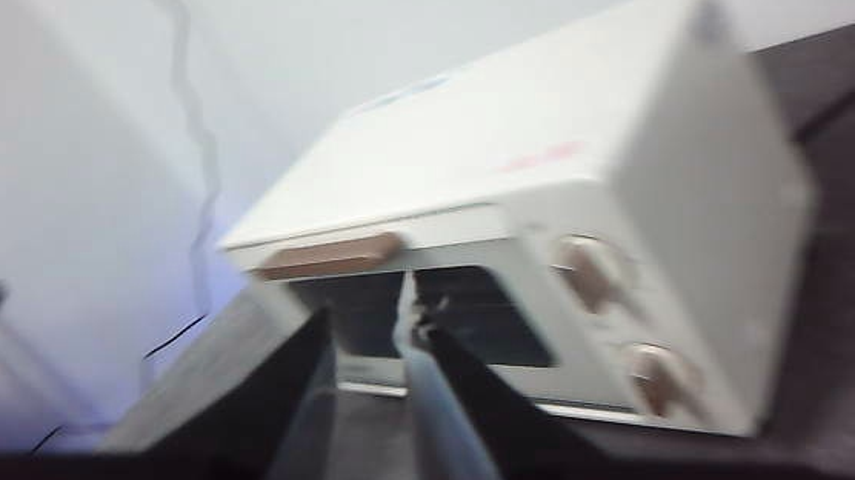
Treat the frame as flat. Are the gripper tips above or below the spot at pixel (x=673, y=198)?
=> Below
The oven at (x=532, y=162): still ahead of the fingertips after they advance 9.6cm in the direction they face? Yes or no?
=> Yes
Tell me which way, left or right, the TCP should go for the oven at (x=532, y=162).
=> Right
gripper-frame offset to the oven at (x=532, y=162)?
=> 7.9cm to the right, 4.0cm down, 21.1cm forward
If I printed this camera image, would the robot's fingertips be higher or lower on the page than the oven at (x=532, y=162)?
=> Lower
